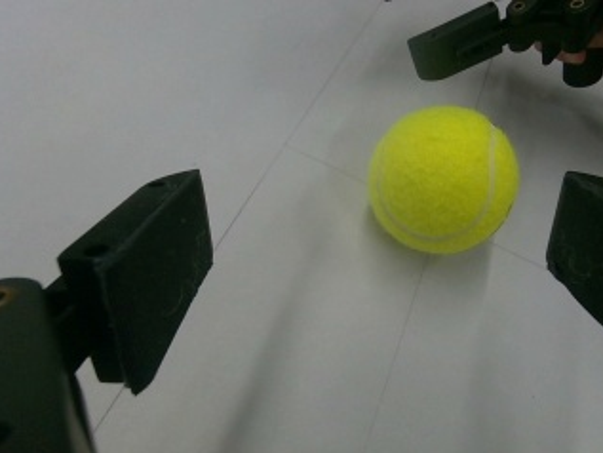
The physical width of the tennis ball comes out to 6.2 cm.
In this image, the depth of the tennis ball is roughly 16.1 cm.
